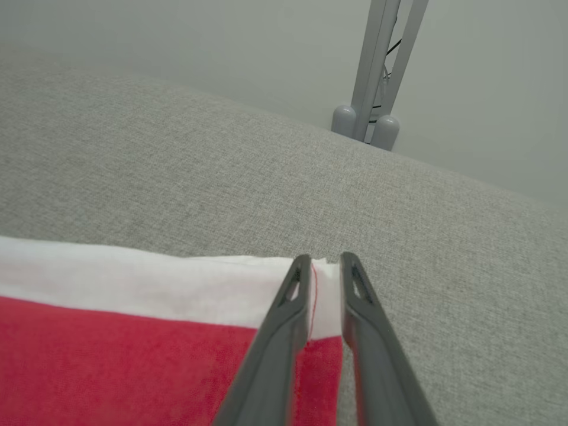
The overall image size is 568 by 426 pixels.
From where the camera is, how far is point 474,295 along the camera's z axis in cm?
13.5

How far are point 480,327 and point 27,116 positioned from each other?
269 millimetres

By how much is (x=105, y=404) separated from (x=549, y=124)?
507 mm

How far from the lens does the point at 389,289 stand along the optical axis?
132 millimetres

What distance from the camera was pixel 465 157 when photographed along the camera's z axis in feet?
1.429

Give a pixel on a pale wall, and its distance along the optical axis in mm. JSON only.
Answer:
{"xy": [535, 89], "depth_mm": 328}

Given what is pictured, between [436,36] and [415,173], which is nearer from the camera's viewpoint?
[415,173]

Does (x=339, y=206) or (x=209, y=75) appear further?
(x=209, y=75)

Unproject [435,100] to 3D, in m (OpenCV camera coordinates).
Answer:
(0.219, -0.163, 0.402)

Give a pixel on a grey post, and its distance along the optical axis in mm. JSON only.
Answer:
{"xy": [377, 71], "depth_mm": 409}

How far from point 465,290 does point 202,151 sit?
0.535 feet

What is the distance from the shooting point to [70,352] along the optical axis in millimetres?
92

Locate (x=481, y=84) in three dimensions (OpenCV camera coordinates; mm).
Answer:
(261, -171, 356)

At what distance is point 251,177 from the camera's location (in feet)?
0.560

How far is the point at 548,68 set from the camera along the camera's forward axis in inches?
12.05

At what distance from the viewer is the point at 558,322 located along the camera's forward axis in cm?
12.9

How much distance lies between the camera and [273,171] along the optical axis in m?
0.177

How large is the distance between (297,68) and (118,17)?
33.8 centimetres

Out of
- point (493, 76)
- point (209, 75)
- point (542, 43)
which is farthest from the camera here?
point (209, 75)
